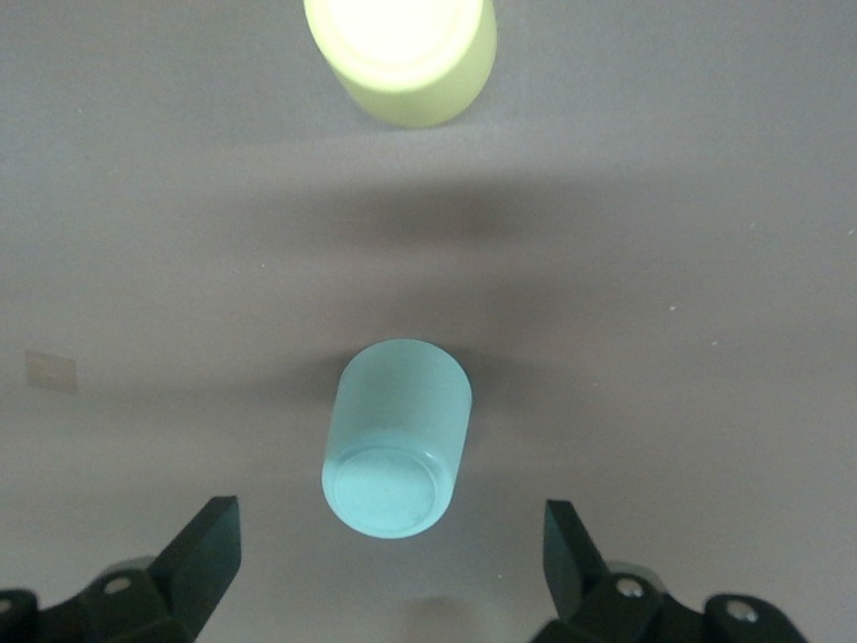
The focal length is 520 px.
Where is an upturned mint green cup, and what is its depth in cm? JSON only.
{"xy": [397, 436], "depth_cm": 21.4}
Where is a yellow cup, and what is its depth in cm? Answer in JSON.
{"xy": [399, 54], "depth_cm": 16.5}
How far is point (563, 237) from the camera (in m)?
0.263
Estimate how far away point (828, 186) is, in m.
0.249
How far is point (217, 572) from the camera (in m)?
0.134
